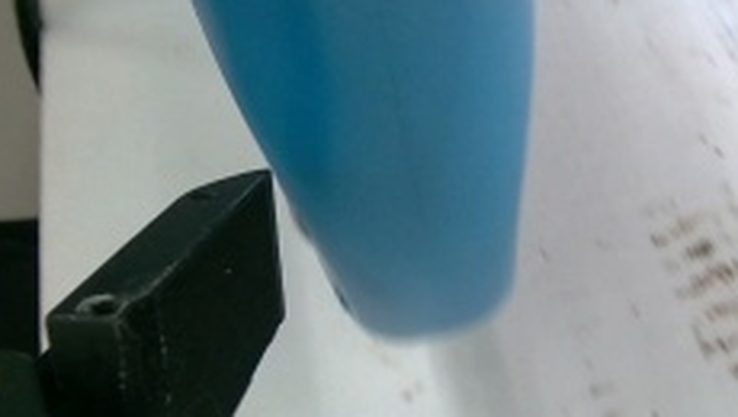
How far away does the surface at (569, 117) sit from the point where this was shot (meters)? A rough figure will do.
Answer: About 0.28 meters.
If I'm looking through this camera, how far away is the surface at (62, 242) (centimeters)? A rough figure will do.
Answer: The camera is 29 centimeters from the surface at (62, 242).
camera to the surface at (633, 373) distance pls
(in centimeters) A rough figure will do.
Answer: 23 centimeters or so.
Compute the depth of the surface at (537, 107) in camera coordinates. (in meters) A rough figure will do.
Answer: Its depth is about 0.28 meters.
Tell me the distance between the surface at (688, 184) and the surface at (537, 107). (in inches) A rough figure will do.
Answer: 3 inches
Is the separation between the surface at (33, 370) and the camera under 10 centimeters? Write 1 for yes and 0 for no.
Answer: 1
